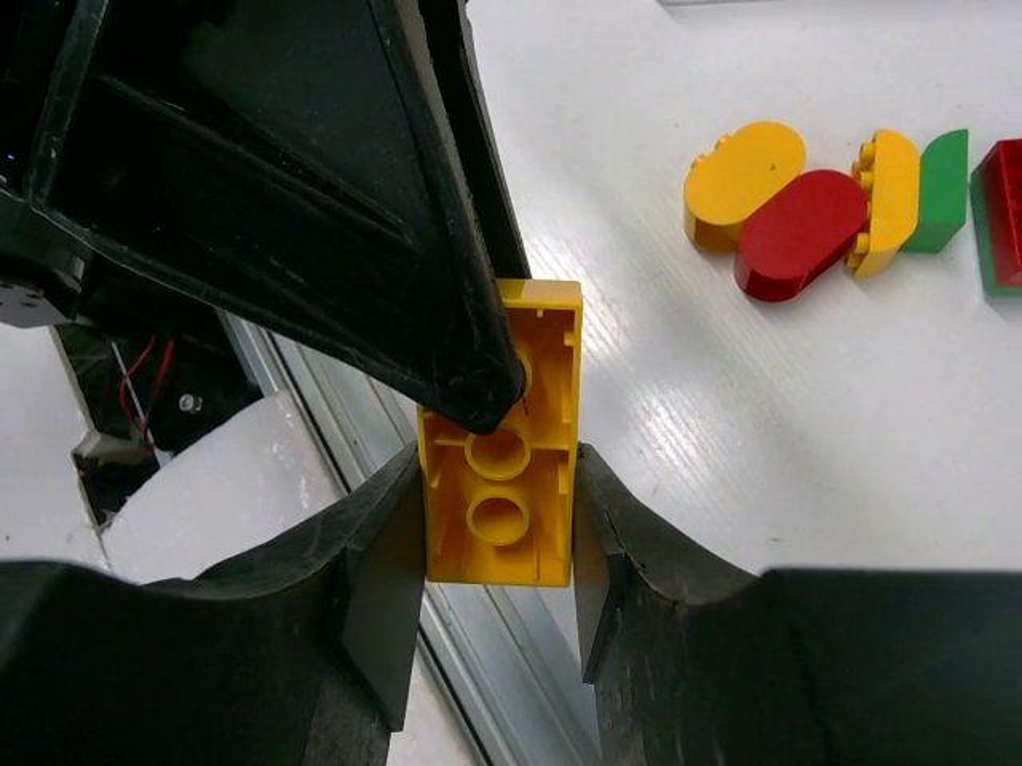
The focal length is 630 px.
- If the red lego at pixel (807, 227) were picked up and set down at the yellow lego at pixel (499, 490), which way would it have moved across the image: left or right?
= left
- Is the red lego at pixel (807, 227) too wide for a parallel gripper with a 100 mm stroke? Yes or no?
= No.
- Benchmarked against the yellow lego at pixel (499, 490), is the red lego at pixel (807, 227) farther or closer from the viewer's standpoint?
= farther
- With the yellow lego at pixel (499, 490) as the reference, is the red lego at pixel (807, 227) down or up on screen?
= up
